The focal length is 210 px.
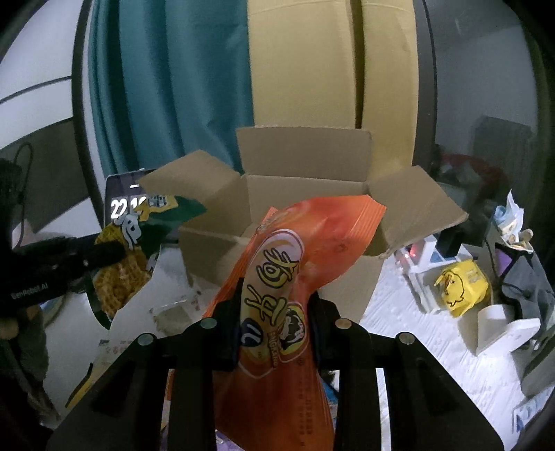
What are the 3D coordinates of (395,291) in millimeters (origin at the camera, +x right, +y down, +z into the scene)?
(210, 113, 315)

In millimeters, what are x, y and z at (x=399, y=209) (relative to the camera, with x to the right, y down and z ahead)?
(177, -25, 265)

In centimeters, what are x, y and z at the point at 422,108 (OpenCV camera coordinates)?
(29.8, -23.8, 30.4)

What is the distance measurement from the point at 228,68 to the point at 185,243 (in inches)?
14.75

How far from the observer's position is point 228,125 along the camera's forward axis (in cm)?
42.9

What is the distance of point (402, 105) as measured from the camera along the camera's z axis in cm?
26.9

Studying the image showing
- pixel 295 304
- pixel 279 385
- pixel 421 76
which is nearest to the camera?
pixel 279 385

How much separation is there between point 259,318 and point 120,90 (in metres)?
0.658

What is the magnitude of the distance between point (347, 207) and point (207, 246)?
201 millimetres

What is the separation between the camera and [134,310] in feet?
0.946

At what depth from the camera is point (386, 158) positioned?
0.347 m

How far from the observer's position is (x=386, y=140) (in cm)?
32.5

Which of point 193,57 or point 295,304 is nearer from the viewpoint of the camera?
point 295,304

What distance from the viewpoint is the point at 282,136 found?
1.242 ft

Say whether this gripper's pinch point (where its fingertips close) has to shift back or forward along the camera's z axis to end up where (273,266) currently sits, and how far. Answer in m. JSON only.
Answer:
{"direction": "back", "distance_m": 0.036}

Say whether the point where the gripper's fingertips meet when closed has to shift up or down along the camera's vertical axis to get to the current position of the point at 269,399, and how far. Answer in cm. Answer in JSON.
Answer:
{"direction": "down", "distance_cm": 2.8}

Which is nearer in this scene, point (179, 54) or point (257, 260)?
point (257, 260)

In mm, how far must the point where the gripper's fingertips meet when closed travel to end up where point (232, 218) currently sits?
315

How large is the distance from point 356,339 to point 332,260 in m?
0.043

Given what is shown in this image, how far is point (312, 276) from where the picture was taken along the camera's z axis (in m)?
0.101

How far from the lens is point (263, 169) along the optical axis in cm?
44.2

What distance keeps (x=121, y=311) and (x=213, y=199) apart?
266 mm

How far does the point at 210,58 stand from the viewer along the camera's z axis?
32.2cm

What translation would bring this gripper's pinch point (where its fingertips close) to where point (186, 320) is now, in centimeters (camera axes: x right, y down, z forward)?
(-12.2, 9.2, 12.6)

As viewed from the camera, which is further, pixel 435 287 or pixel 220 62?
pixel 220 62

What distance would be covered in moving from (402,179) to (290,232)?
322mm

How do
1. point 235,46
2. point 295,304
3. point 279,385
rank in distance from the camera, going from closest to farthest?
1. point 279,385
2. point 295,304
3. point 235,46
